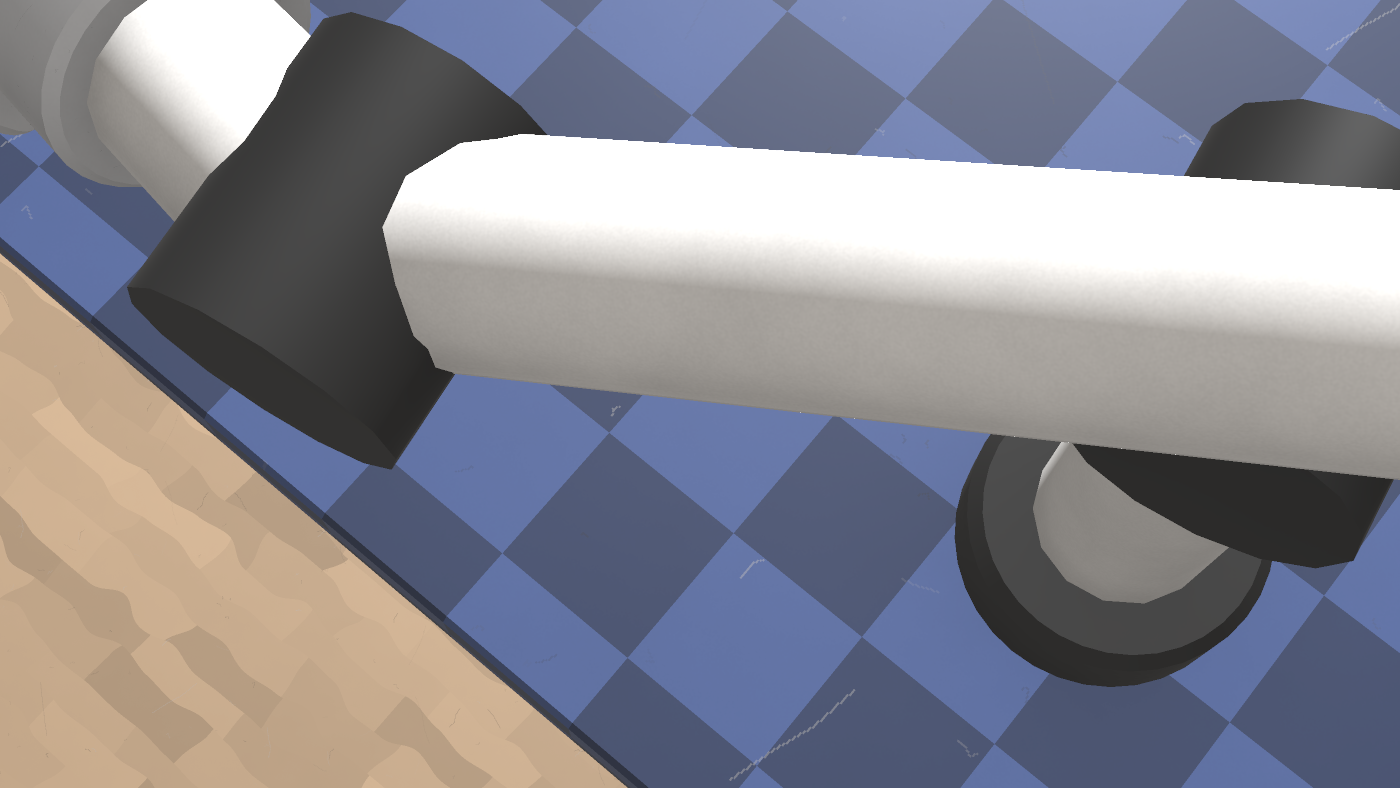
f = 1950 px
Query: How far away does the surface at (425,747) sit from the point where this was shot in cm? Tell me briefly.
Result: Depth: 142.7 cm.
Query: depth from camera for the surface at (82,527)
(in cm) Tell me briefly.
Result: The surface at (82,527) sits about 147.5 cm away.
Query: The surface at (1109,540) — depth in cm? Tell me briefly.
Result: It's roughly 51.6 cm from the lens.
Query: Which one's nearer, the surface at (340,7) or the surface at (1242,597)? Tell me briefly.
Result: The surface at (1242,597) sits closer.
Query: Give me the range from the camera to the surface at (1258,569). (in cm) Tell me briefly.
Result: 56.8 cm, roughly.
